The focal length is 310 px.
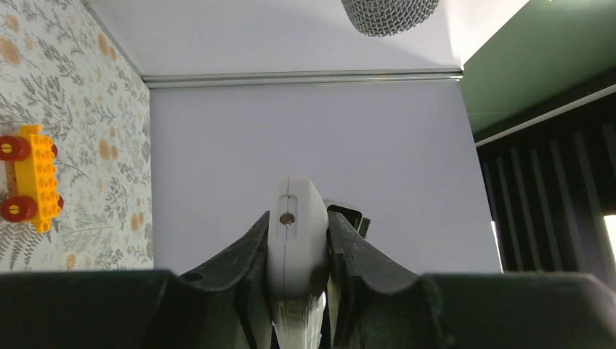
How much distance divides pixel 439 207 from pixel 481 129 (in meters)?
1.76

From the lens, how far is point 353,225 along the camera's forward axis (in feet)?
1.05

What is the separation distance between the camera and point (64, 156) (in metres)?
0.43

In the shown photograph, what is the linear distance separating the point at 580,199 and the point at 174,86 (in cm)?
215.7

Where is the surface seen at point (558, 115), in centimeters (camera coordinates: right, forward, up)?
(148.6, 184.5, 37.4)

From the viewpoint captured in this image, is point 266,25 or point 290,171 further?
point 290,171

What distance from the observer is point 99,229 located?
1.685 feet

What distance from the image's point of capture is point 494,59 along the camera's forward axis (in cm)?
152.3

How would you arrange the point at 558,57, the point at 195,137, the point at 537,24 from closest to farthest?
1. the point at 195,137
2. the point at 537,24
3. the point at 558,57

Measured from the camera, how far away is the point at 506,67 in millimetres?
1597

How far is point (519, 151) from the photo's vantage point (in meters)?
2.12

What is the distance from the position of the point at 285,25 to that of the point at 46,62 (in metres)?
0.45

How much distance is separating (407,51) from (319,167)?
40.1 cm

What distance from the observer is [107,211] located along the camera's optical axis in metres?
0.55

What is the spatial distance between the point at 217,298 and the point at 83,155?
22.00 inches

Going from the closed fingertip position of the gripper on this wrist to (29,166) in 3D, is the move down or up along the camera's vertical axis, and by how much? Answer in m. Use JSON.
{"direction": "up", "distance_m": 0.031}

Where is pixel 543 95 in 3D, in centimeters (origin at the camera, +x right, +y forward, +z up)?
(143.2, 188.8, 50.2)

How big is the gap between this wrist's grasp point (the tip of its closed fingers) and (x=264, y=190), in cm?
71.4

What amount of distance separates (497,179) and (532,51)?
1079 mm

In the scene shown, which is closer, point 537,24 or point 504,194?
point 537,24

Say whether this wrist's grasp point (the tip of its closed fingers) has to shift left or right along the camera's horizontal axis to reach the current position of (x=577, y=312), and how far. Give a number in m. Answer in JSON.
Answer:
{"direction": "right", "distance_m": 0.030}

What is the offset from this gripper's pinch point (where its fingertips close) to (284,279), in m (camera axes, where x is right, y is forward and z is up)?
(-0.006, -0.052, -0.013)

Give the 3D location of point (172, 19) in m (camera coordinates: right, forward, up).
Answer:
(-0.281, 0.636, 0.324)

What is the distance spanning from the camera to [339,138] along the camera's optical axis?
0.91m

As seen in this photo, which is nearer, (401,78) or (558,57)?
(401,78)

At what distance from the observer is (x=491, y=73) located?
164.0cm

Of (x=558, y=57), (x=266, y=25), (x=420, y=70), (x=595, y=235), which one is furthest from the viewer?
(x=595, y=235)
